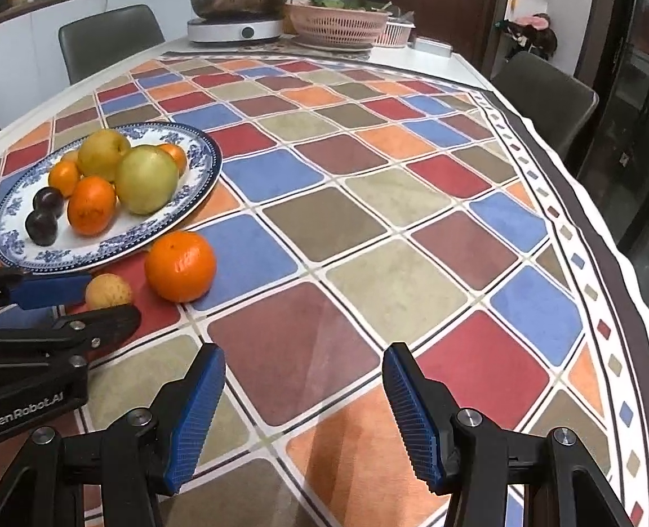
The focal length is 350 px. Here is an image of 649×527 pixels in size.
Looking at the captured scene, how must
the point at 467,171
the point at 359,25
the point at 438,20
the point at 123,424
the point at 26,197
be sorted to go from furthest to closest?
the point at 438,20
the point at 359,25
the point at 467,171
the point at 26,197
the point at 123,424

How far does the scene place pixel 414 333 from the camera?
188mm

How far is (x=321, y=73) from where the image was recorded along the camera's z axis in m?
0.530

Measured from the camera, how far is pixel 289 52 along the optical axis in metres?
0.652

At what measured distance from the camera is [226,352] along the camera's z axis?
16.8 centimetres

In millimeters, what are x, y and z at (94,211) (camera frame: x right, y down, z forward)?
(-153, -34, 193)

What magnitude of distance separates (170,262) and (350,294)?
10.3 centimetres

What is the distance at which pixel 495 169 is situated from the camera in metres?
0.347

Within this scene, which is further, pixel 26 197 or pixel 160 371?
pixel 26 197

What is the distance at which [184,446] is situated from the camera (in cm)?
7.3

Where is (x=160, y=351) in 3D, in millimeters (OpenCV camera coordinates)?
(-85, 46, 162)

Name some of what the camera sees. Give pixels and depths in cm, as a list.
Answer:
- pot [239,4]: 60.7 cm
- small tan fruit [107,292]: 15.9 cm
- blue-and-white plate [196,193]: 23.4 cm
- pink basket [336,22]: 59.6 cm

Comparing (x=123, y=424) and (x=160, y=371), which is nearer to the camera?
(x=123, y=424)

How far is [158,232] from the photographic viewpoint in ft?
0.665

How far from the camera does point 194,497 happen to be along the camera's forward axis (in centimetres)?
11.5

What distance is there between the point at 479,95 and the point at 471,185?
39.6 centimetres

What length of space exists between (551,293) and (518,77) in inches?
26.58

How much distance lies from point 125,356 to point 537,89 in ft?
2.667
